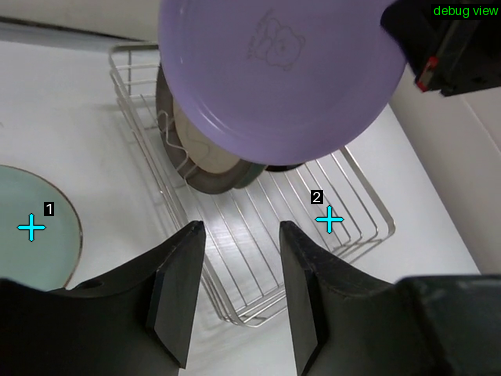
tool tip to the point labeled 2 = 17.5 inches
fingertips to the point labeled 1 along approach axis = 4.5 inches
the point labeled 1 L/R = left
